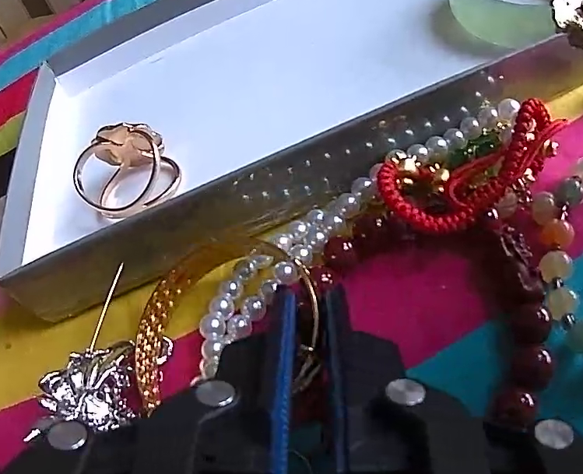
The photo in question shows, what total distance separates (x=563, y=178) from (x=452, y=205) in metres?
0.047

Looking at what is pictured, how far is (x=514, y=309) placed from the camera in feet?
0.404

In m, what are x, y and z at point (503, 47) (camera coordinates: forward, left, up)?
(0.182, -0.092, 0.080)

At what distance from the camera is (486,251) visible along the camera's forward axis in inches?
5.35

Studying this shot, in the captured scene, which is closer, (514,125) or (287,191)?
(514,125)

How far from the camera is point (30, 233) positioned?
179 mm

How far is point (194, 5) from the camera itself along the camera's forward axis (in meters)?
0.257

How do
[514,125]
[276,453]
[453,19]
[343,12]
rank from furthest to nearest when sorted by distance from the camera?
[343,12] > [453,19] > [514,125] > [276,453]

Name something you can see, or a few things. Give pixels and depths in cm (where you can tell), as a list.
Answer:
- gold bangle (157, 333)
- gold double-ring clip (126, 170)
- silver brooch (87, 387): 13.4 cm
- silver tray (157, 244): 15.4 cm

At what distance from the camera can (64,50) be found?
0.252 meters

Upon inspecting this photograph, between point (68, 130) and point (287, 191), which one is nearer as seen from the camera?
point (287, 191)

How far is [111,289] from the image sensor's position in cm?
16.3

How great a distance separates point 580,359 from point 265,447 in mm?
88

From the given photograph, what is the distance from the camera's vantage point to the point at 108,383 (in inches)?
5.40

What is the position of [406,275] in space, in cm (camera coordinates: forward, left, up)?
(14.1, -3.4, -1.2)

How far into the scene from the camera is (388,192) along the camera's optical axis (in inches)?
5.26

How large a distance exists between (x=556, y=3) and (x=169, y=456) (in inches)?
5.35

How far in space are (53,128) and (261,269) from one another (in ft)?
0.529
